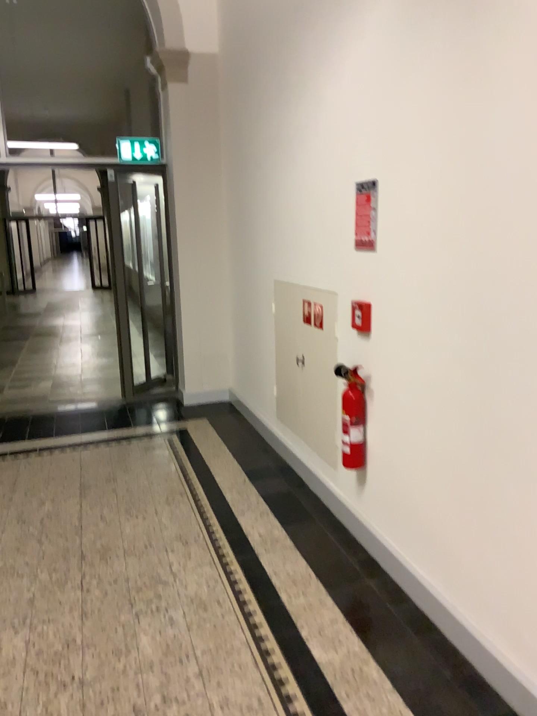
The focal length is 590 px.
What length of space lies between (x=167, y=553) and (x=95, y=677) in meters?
0.85

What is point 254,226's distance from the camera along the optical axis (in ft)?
14.8

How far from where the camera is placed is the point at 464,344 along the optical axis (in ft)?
6.77

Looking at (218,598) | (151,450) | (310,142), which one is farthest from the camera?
(151,450)

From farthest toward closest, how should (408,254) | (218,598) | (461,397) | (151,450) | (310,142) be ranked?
(151,450)
(310,142)
(218,598)
(408,254)
(461,397)

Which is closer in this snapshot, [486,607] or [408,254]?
[486,607]

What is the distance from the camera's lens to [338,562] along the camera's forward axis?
2.84 meters

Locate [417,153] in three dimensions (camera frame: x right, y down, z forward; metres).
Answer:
(0.57, -0.75, 2.25)

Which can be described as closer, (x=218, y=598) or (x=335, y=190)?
(x=218, y=598)

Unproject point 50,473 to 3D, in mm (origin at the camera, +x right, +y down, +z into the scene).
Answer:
(-1482, 837, 4043)

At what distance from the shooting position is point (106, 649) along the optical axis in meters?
2.26

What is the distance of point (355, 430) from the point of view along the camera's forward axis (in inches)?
112

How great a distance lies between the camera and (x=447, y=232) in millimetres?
2109

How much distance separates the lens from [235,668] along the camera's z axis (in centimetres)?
214

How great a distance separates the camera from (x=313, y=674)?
83.0 inches

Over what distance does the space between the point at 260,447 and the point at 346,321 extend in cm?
173

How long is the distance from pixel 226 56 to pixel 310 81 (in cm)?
212

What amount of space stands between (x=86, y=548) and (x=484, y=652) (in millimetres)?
1937

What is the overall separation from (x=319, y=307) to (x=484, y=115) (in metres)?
1.58

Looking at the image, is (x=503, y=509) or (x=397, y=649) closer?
(x=503, y=509)

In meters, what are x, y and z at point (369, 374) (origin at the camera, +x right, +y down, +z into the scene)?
(0.48, 0.12, 2.78)

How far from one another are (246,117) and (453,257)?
293 cm

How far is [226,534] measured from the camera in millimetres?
3125
